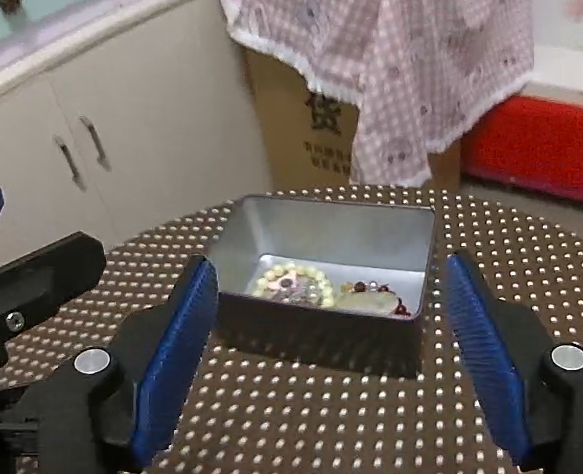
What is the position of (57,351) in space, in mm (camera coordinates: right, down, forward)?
(-192, 101, 362)

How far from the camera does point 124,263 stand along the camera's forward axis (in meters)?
0.43

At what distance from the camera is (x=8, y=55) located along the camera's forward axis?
78.7 cm

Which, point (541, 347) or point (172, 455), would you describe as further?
point (172, 455)

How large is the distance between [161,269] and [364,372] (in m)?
0.20

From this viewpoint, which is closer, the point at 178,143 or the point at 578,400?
the point at 578,400

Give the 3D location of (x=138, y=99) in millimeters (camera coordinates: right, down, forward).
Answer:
(-329, -280, 962)

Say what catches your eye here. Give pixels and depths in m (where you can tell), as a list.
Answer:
- pale stone pendant (374, 302)
- pale green bead bracelet (296, 281)
- silver metal tin (320, 332): 0.291 m

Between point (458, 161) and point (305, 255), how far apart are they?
3.649 feet

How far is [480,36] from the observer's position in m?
1.04

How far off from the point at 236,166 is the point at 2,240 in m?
0.66

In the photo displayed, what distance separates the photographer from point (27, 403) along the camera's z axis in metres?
0.08

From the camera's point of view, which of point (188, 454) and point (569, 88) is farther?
point (569, 88)

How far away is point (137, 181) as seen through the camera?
1036mm

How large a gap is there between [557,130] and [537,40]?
39.9 cm

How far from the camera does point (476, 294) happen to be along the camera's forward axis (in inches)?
3.92

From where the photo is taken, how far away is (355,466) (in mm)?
264

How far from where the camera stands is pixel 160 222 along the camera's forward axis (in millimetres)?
1133
